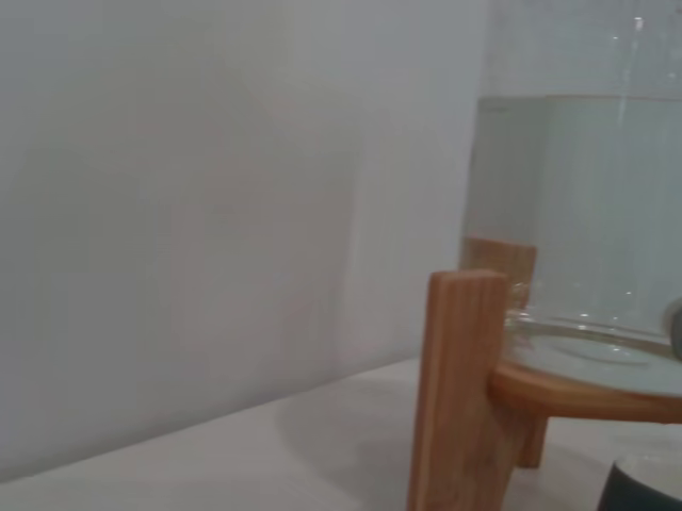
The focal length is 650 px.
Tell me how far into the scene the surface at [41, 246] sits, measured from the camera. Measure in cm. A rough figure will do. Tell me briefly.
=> 36 cm.
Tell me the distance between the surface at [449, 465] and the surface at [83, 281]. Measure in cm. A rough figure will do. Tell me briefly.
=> Close to 23 cm.
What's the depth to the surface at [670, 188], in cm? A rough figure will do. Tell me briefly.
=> Somewhere near 26 cm.
